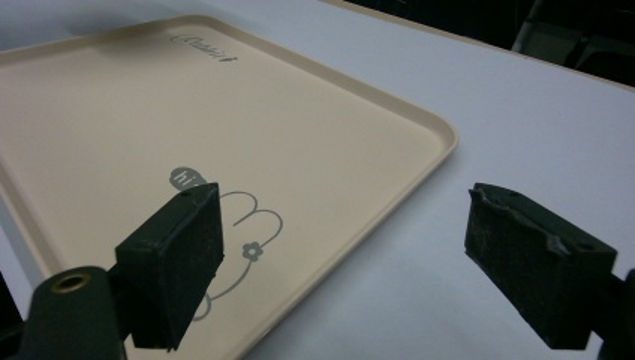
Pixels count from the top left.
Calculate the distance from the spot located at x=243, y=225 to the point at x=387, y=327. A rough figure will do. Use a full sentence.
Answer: In the real scene, the spot located at x=243, y=225 and the point at x=387, y=327 are separated by 0.10 m, point to point.
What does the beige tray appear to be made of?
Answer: It appears to be made of smooth plastic.
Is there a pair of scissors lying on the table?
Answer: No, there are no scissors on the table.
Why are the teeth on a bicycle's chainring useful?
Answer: They fit into the links of the chain so that pedalling pulls it along without slipping.
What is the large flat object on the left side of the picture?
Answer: It is a beige tray with a raised rim and grey printing on it.
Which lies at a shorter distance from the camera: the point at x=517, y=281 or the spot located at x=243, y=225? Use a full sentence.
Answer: Of the two, the point at x=517, y=281 and the spot located at x=243, y=225, the one nearest the camera is the point at x=517, y=281.
